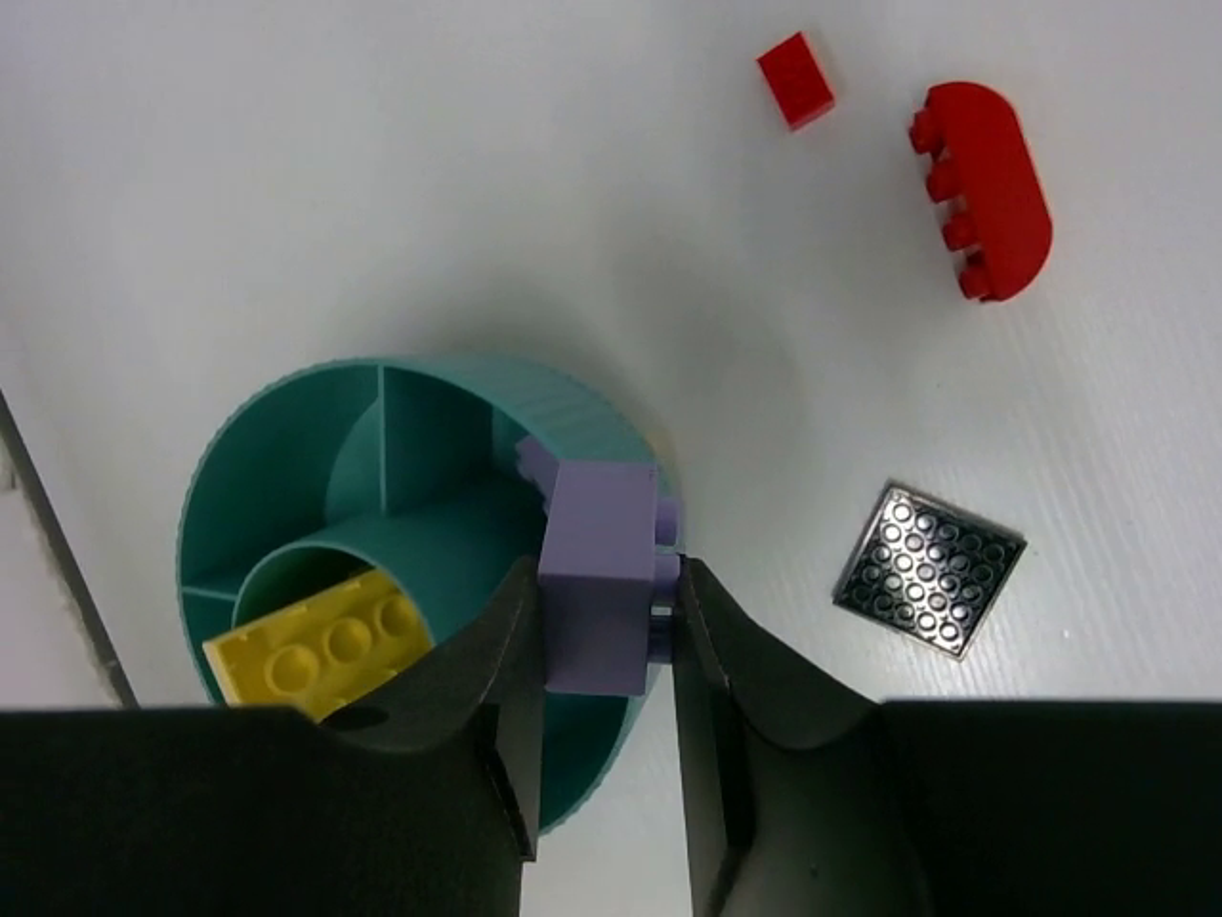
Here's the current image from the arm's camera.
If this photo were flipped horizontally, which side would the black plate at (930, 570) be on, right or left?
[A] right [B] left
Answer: [B]
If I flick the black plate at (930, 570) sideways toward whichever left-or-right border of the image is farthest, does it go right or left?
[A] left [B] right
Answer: [A]
